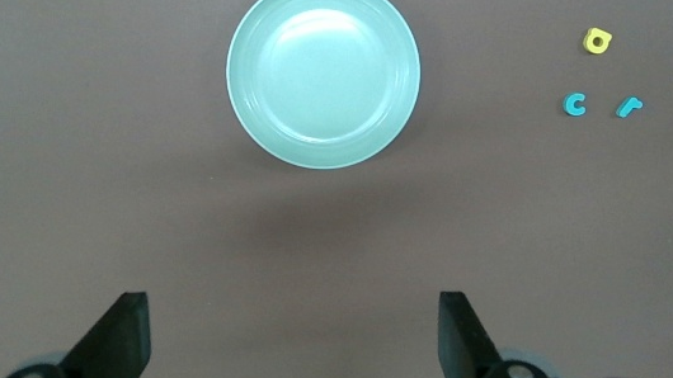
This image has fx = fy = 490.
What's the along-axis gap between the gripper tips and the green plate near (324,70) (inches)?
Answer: 14.2
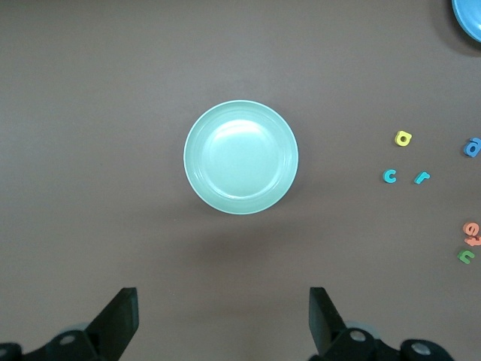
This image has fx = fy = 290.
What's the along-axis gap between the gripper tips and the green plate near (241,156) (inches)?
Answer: 14.2
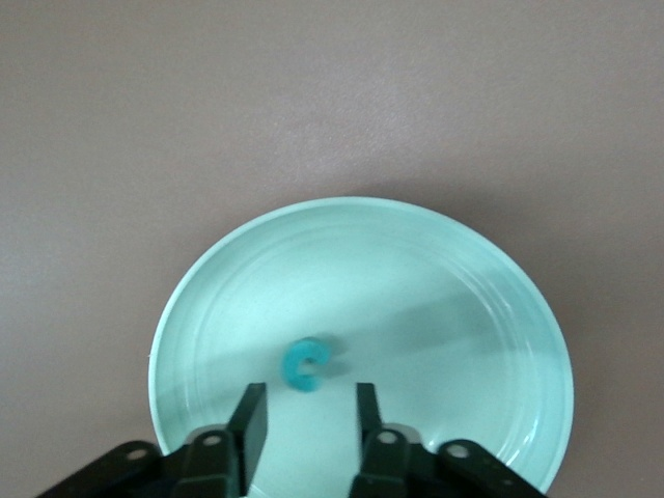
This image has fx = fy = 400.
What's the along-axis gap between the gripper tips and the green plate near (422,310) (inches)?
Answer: 1.2
